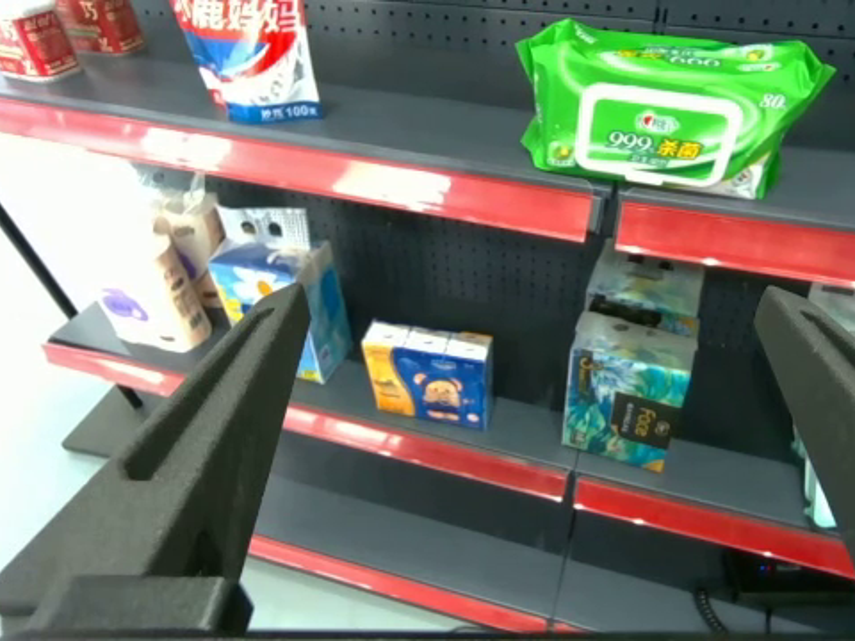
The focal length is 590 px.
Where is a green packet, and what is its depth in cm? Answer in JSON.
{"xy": [668, 109], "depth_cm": 42.2}
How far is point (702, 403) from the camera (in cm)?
81.7
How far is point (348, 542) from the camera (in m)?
0.999
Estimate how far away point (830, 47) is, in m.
0.602
